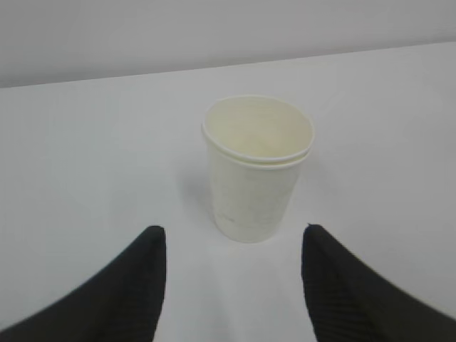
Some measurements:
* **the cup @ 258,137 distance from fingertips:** 137 mm
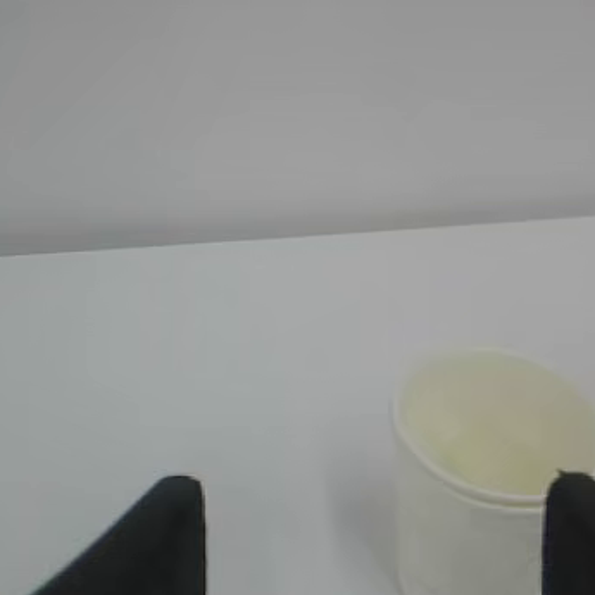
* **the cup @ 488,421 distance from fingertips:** 189 mm
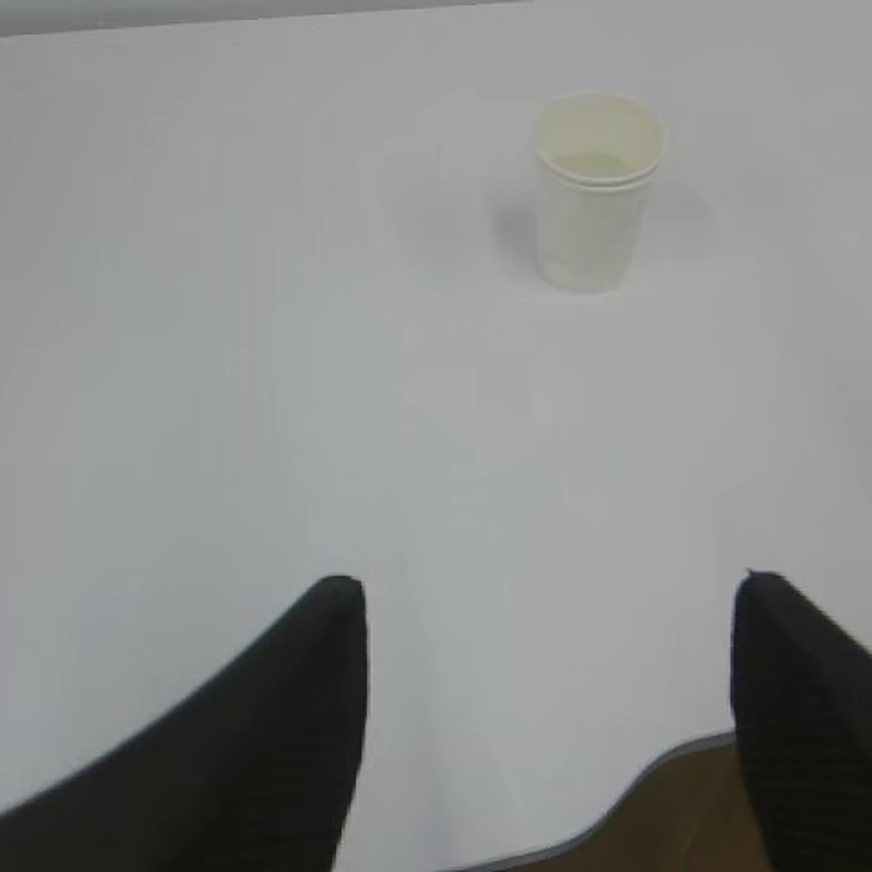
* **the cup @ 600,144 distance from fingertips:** 399 mm
